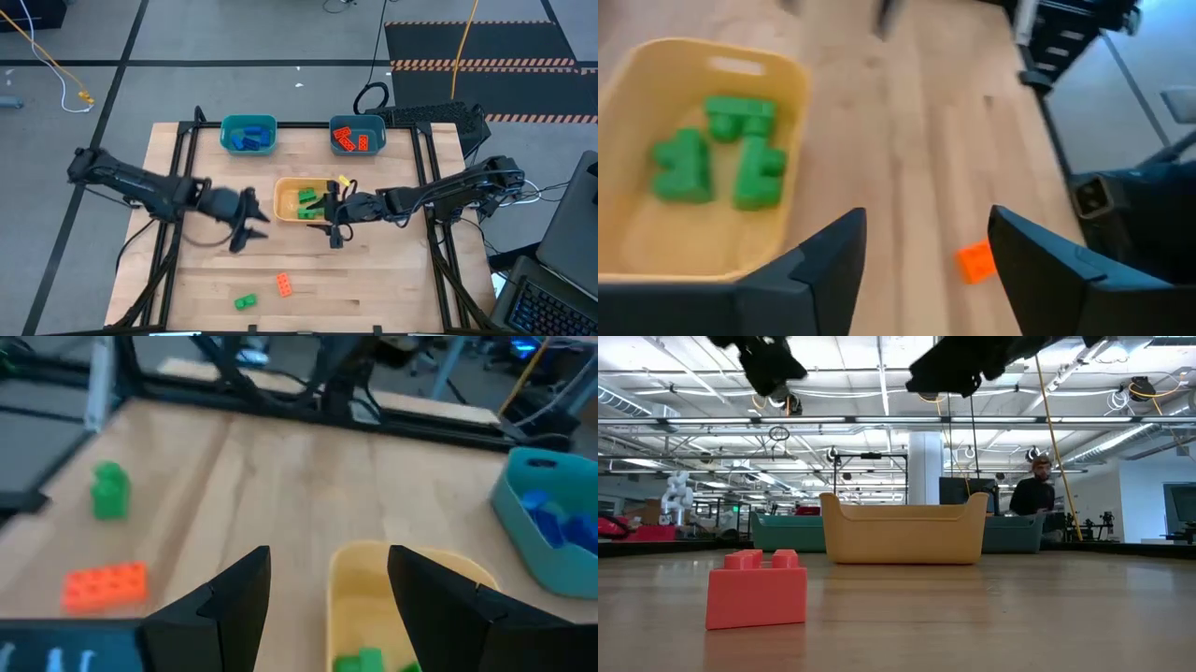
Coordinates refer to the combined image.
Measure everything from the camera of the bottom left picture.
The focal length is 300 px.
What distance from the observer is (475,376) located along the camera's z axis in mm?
3202

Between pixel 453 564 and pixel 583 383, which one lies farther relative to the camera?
pixel 583 383

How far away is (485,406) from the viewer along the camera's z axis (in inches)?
105.50

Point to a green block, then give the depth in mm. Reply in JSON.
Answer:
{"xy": [110, 489], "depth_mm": 316}

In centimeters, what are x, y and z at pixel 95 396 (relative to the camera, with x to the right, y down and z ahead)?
(-30.2, -16.1, 44.0)

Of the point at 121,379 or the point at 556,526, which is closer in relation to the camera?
the point at 556,526

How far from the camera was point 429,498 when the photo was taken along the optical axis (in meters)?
0.431

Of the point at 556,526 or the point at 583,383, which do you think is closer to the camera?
the point at 556,526

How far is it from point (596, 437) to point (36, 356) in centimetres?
355.2

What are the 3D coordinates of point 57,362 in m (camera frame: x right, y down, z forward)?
(-0.428, -0.253, 0.525)

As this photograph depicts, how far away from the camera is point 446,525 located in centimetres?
39.9

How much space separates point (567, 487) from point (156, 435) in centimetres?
60.7

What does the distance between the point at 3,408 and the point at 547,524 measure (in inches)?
30.98

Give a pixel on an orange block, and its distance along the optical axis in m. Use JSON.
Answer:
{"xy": [103, 587], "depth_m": 0.257}

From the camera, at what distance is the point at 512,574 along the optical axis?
1.163ft

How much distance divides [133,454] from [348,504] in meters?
0.300

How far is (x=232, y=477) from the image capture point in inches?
15.90

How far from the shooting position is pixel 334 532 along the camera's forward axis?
14.27 inches

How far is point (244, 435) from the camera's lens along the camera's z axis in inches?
18.78
